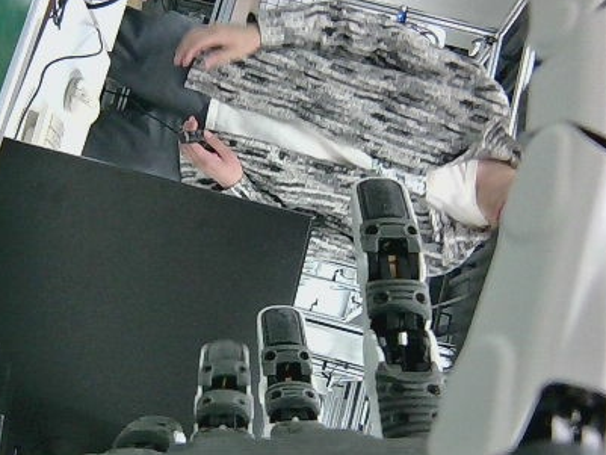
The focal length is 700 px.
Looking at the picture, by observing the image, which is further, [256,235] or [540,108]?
[256,235]

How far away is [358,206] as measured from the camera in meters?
0.223

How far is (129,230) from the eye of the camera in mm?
599

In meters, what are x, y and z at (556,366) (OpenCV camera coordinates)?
(0.027, 0.015, 0.076)

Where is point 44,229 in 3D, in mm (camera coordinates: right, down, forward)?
(-227, 1, 601)

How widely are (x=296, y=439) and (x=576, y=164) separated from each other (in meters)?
0.052

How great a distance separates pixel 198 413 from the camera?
0.204 metres

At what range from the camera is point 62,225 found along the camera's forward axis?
603 mm

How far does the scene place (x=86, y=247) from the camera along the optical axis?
599mm

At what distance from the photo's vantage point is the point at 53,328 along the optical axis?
1.926 feet

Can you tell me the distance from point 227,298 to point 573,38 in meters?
0.517

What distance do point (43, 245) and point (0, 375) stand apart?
0.387 feet

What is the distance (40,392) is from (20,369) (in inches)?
1.03

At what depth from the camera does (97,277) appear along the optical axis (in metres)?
0.586

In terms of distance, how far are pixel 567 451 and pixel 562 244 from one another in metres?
0.022

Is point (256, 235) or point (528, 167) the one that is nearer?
point (528, 167)

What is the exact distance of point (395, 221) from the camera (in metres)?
0.214

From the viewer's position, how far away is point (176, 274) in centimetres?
59.1

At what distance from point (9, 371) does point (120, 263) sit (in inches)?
5.27

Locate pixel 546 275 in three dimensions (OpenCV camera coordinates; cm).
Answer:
(2.7, 0.5, 7.9)

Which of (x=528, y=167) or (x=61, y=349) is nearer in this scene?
(x=528, y=167)
